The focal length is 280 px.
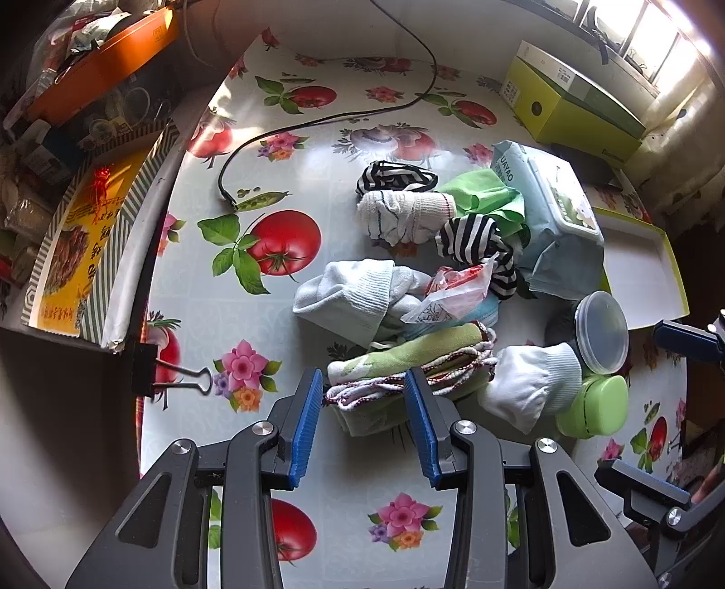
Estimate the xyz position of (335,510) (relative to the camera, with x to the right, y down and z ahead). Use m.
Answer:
(-0.020, 0.161, 0.173)

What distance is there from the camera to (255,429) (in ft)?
0.253

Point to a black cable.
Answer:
[353,114]

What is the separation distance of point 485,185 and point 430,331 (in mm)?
157

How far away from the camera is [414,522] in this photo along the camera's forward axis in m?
0.170

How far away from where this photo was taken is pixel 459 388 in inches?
6.90

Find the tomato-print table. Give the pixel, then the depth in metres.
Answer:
(281,136), 0.284 metres

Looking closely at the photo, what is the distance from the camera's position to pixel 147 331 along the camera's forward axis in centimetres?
20.7

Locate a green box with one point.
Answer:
(574, 109)

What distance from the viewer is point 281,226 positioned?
244 millimetres

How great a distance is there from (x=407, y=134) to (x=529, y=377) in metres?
0.294

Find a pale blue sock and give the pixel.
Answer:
[354,295]

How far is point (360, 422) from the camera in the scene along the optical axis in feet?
0.551

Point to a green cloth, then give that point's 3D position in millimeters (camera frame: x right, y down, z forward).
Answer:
(485, 195), at (107, -93, 208)

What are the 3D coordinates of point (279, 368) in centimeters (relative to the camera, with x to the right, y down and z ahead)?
(-6.3, 5.0, 20.6)

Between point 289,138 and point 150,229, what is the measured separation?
20.1 centimetres

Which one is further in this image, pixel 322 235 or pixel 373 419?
pixel 322 235

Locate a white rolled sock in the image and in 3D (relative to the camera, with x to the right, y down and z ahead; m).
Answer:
[408, 213], at (0.037, -0.069, 0.204)

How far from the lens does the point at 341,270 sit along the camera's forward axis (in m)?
0.188

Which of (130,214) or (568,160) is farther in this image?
(568,160)

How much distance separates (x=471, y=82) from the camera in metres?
0.362

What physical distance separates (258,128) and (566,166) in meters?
0.370
